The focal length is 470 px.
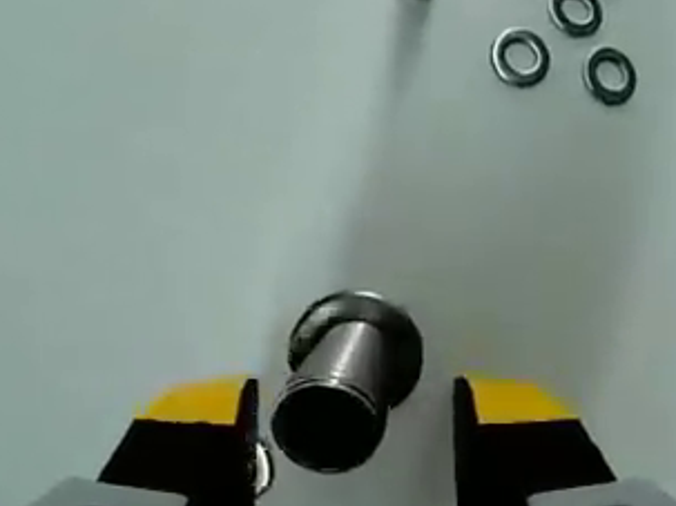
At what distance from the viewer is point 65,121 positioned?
0.510ft

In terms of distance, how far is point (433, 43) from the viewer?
0.136m

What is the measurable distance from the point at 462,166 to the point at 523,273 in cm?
3.8

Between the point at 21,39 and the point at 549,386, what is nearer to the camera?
the point at 549,386

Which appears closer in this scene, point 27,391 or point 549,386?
point 549,386

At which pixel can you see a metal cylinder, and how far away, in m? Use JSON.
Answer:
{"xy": [340, 382], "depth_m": 0.079}

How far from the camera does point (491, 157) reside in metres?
0.136

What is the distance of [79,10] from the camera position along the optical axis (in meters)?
0.154

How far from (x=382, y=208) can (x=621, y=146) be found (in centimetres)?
8.1

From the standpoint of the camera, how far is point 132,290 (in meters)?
0.153

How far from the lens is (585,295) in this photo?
0.438 ft

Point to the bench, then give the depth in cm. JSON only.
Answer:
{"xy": [97, 121], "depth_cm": 15.3}

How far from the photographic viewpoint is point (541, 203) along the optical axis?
13.4cm

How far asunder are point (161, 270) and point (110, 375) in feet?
0.155

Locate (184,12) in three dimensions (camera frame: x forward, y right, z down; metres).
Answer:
(0.147, -0.057, -0.084)

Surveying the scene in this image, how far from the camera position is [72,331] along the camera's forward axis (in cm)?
15.8

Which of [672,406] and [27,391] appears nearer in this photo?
[672,406]

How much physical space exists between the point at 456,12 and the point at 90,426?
0.662 feet

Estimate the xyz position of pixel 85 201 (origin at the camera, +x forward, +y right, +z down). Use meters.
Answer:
(0.155, -0.092, -0.016)
